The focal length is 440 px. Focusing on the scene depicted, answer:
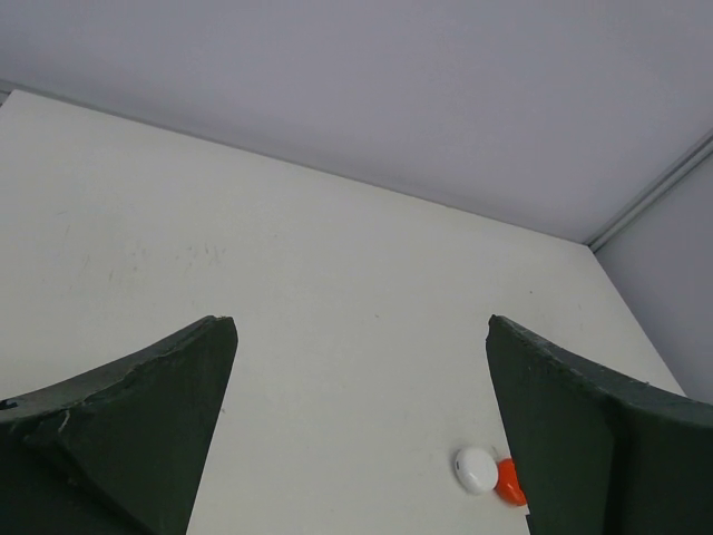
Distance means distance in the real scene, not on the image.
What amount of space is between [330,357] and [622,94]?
66.6 centimetres

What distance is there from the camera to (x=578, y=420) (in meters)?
0.09

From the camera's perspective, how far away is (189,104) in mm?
642

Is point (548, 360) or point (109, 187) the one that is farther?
point (109, 187)

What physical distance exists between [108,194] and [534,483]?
0.55 metres

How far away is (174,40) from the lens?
22.61 inches

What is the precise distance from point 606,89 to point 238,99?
600mm

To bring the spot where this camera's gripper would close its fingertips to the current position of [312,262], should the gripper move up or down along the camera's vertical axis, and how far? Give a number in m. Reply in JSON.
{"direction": "up", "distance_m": 0.031}

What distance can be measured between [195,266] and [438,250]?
0.40m

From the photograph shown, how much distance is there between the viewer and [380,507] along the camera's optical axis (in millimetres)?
418

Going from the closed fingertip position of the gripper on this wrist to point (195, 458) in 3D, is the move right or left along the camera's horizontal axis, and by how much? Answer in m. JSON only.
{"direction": "left", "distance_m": 0.044}

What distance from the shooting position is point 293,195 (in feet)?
2.19

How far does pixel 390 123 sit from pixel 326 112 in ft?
0.35

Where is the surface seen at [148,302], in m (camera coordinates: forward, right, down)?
(0.452, -0.217, 0.032)

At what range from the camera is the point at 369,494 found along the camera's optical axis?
42.2 cm

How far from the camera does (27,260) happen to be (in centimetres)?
42.5

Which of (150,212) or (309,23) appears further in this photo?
(309,23)

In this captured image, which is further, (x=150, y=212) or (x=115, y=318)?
(x=150, y=212)

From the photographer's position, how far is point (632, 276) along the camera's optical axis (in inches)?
37.22

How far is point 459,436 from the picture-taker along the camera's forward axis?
0.51m

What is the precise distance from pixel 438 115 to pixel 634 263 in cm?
57.8

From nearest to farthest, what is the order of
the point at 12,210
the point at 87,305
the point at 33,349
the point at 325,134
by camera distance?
the point at 33,349, the point at 87,305, the point at 12,210, the point at 325,134

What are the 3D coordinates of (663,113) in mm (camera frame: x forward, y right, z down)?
(775, 550, -285)

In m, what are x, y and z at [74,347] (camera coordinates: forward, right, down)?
(0.392, -0.257, 0.068)

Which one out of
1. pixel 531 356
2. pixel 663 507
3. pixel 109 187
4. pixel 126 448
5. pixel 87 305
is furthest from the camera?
pixel 109 187

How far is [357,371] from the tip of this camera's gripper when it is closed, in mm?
372

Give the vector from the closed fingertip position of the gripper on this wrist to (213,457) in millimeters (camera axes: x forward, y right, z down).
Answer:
(234, -127, 146)
